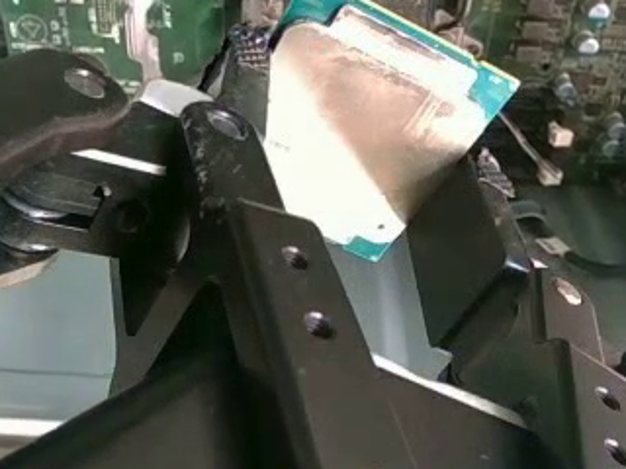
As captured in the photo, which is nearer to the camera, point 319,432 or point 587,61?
point 319,432

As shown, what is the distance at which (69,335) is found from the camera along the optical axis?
0.875ft

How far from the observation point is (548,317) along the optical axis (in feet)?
0.361

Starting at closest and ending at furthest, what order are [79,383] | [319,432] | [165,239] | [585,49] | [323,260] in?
[319,432], [323,260], [165,239], [79,383], [585,49]

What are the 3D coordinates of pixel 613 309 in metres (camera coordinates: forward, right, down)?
(0.297, 0.113, 0.028)

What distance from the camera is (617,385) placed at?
9.8cm

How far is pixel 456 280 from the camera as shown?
0.134 metres

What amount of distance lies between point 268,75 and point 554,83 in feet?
0.705

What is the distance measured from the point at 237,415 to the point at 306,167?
0.239 ft

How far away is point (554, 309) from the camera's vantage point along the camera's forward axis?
0.369 ft

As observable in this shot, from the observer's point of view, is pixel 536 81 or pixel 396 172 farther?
pixel 536 81

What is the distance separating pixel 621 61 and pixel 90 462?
0.303 m

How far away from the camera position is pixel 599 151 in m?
0.341

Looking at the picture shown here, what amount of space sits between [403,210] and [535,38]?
18.5 centimetres

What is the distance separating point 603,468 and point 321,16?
85 millimetres

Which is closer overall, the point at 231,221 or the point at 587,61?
the point at 231,221

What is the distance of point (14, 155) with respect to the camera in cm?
8.6

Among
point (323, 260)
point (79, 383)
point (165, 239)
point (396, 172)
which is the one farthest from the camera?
point (79, 383)

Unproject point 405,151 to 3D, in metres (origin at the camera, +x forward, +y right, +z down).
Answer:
(0.141, 0.017, -0.015)

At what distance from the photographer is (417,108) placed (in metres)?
0.135

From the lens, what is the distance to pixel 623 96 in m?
0.324

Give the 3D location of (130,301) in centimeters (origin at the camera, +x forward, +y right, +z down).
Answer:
(11.2, -2.6, 1.0)

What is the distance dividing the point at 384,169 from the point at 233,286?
6.5 centimetres
